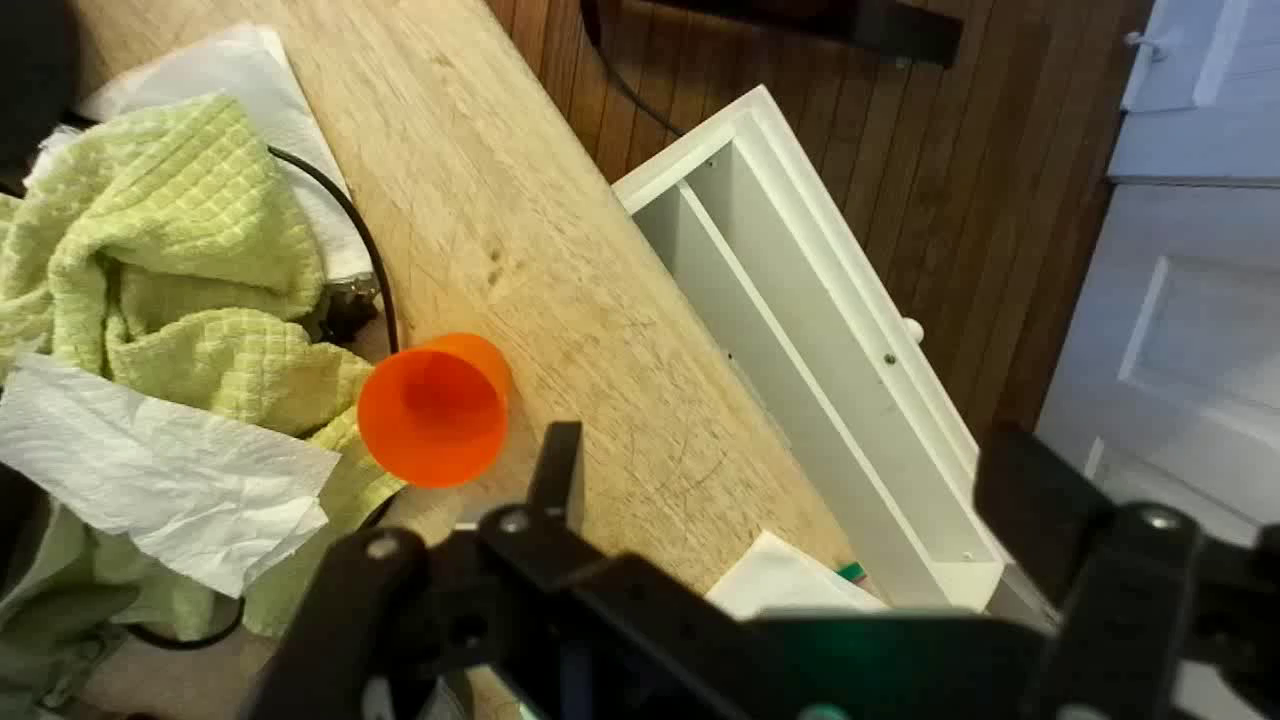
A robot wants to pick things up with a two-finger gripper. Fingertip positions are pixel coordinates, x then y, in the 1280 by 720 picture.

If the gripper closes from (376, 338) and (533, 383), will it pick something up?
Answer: Yes

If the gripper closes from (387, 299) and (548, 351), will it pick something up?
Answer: No

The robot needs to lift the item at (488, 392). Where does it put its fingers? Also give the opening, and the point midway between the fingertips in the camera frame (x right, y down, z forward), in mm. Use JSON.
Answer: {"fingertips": [[372, 356], [514, 441]], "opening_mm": 90, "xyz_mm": [-111, 20, 408]}

